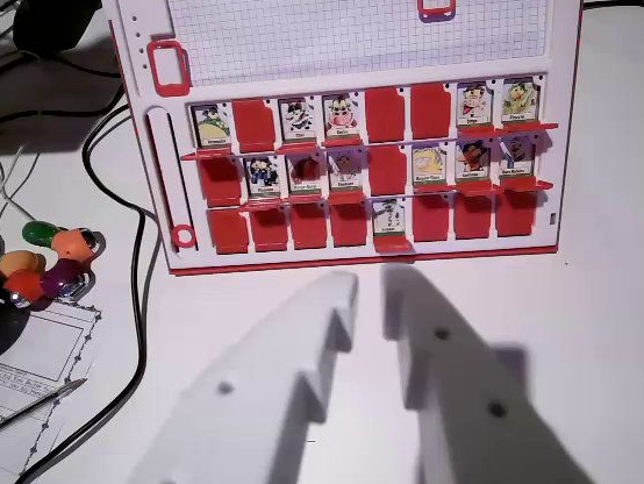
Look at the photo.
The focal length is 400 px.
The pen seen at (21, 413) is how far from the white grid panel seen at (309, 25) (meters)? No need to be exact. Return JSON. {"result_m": 0.34}
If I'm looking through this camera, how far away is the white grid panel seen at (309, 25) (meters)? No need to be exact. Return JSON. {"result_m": 0.26}
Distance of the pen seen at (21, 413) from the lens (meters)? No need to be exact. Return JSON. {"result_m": 0.30}
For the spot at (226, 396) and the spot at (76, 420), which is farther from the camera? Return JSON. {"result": "spot at (76, 420)"}
